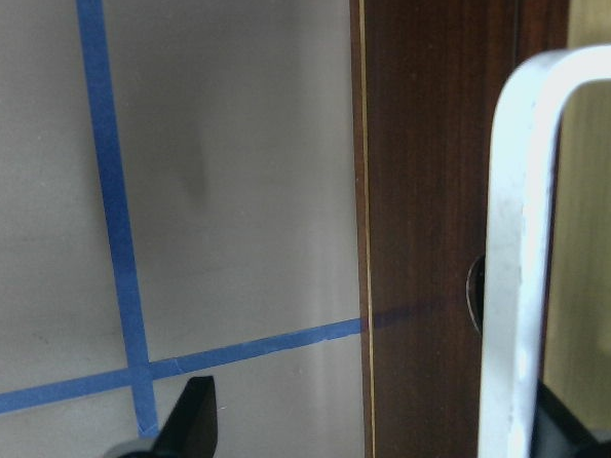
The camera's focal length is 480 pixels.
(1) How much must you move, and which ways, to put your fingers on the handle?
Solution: right: 3.4 cm, up: 8.9 cm, back: 4.8 cm
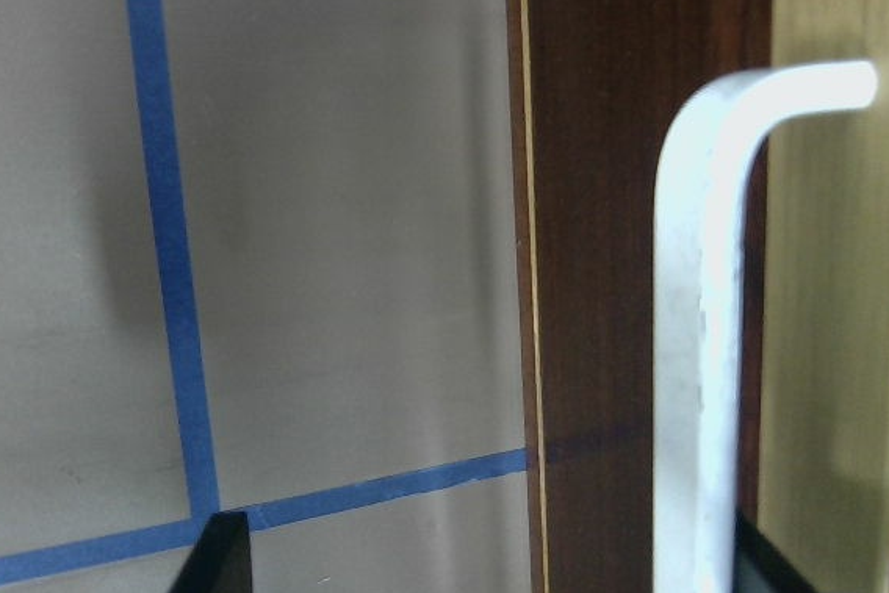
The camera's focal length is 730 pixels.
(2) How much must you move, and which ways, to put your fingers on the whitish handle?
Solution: right: 3.8 cm, up: 8.3 cm, back: 3.2 cm
